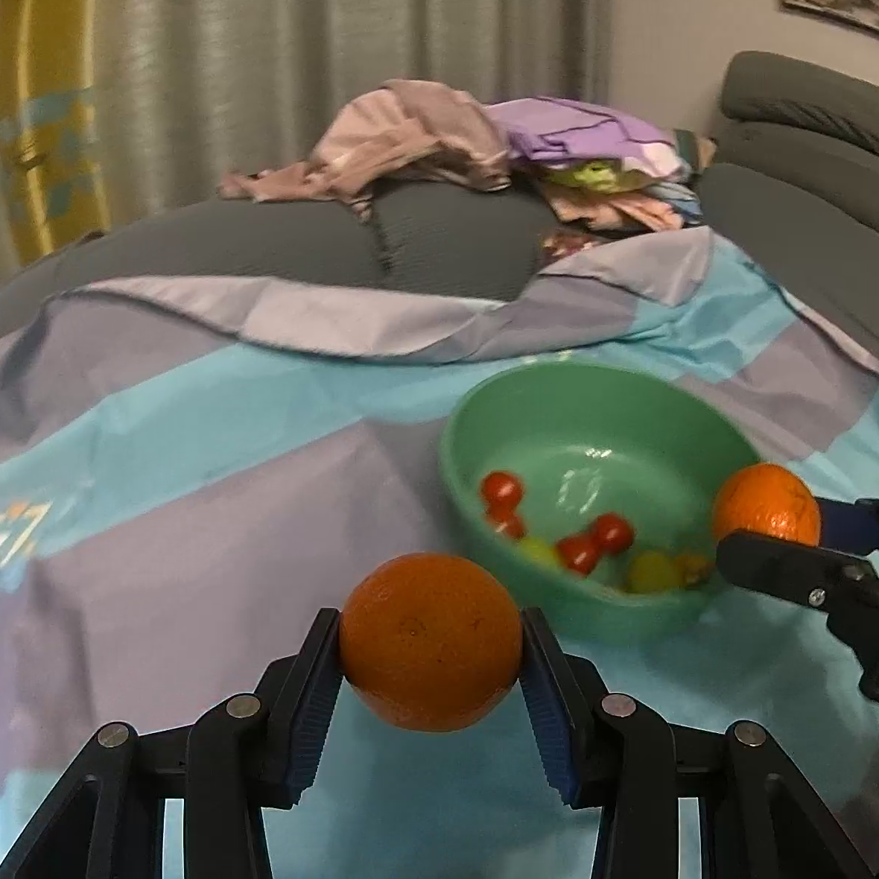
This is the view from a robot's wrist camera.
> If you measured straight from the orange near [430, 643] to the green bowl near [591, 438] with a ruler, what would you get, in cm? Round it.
Roughly 28 centimetres
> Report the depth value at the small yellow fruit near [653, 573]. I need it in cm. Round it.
Roughly 23 centimetres
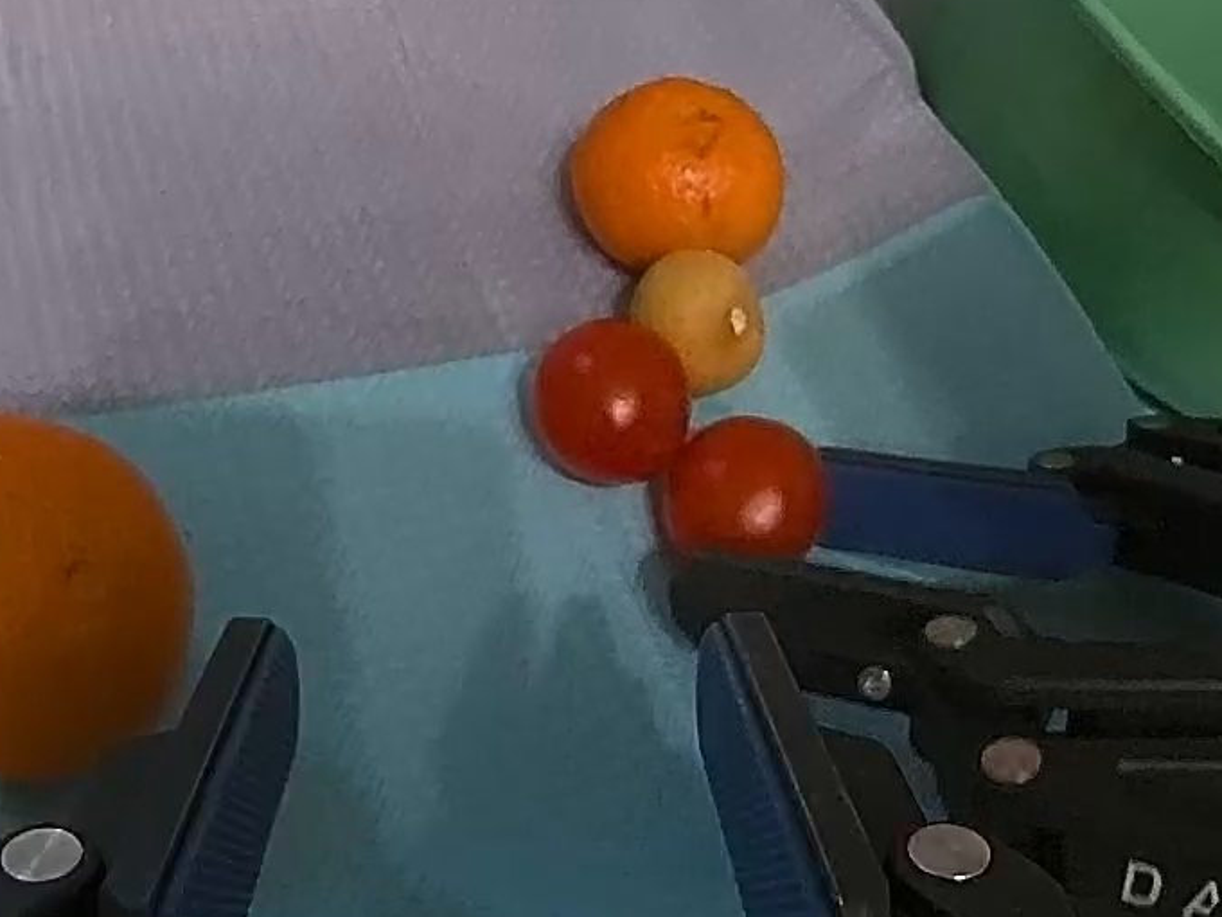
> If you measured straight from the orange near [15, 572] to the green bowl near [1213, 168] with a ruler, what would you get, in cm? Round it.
Roughly 23 centimetres
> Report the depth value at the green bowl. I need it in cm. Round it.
Roughly 20 centimetres
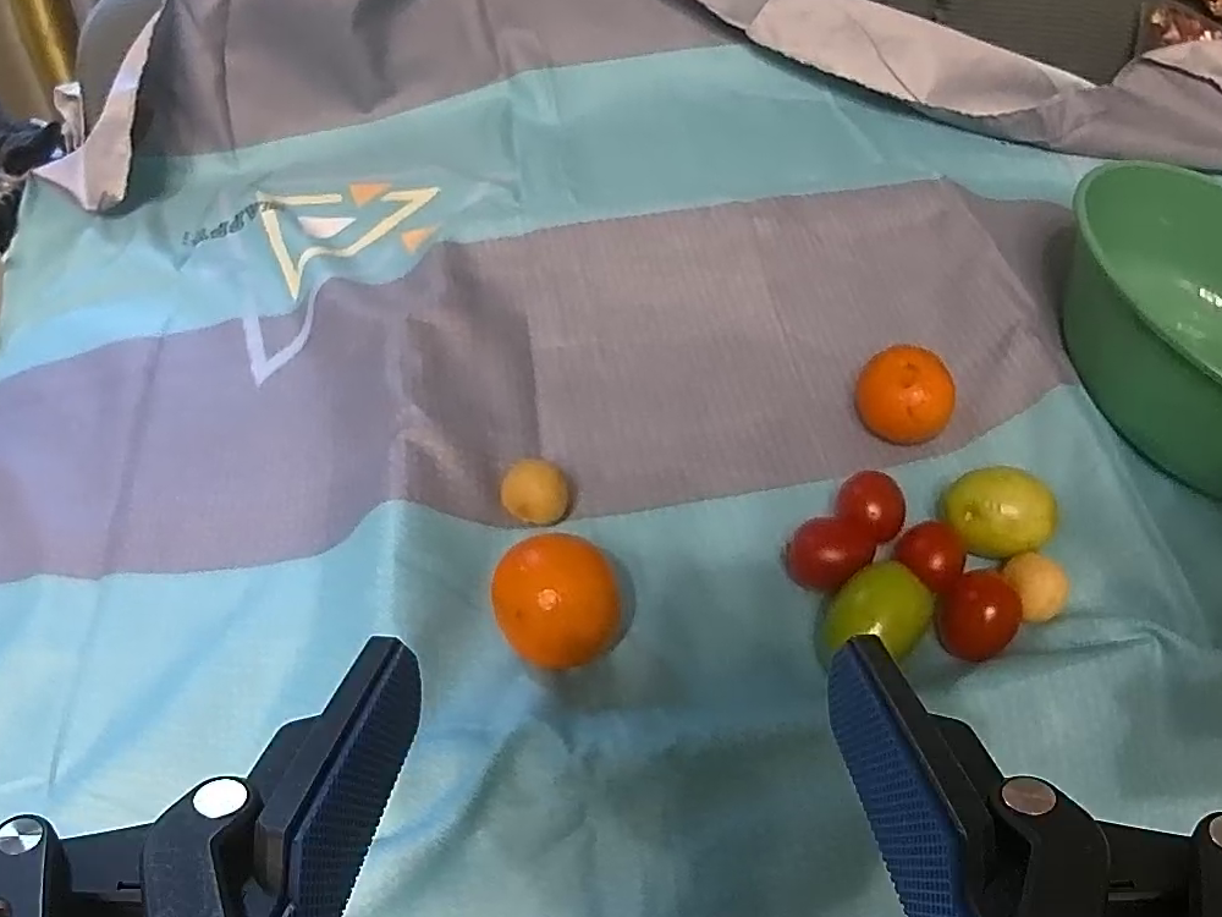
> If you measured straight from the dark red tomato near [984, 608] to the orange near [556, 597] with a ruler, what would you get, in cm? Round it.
Roughly 14 centimetres
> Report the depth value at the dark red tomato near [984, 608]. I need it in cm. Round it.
Roughly 23 centimetres
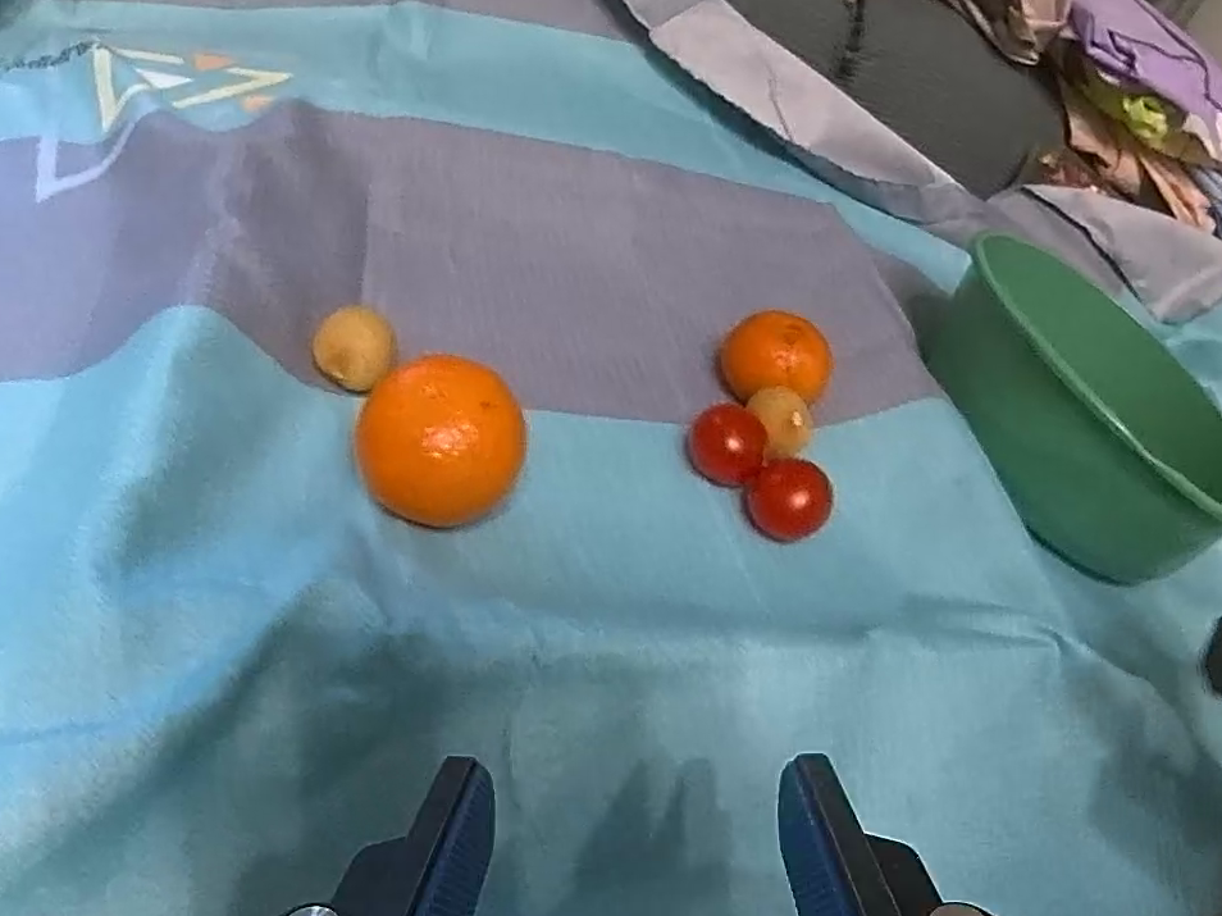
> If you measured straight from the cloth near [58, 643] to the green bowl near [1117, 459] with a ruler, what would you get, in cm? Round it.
Roughly 34 centimetres
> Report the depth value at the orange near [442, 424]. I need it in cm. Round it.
Roughly 19 centimetres
